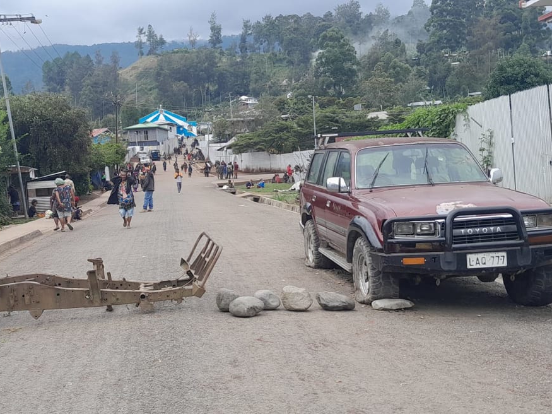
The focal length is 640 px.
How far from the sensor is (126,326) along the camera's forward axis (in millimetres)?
6682

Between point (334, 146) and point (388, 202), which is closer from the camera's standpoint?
point (388, 202)

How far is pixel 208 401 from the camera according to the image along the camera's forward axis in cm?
449

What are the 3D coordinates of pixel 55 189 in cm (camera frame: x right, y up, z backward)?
(-676, 53, -1957)

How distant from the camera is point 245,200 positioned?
111 ft

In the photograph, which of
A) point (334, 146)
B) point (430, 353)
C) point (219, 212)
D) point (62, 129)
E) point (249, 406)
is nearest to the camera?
point (249, 406)

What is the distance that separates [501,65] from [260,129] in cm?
2691

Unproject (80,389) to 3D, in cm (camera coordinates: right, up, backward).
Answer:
(-148, -138, -483)

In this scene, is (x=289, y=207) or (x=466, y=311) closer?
(x=466, y=311)

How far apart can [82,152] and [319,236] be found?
3345 centimetres

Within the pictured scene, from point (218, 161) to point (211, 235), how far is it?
58150 millimetres

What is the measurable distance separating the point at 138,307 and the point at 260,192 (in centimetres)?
3293

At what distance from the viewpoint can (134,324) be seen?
22.2 ft

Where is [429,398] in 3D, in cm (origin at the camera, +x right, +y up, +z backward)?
(106, -132, -444)

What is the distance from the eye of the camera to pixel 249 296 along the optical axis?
7171mm

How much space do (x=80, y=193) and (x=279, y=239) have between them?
3263cm

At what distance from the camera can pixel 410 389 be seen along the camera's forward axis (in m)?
4.62

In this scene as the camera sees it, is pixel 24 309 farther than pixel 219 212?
No

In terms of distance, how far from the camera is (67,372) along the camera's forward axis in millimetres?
5283

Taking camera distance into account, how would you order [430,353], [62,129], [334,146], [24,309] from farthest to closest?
1. [62,129]
2. [334,146]
3. [24,309]
4. [430,353]

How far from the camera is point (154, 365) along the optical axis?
5.31 metres

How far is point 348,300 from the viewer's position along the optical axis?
713 cm

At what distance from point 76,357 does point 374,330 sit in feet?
9.17
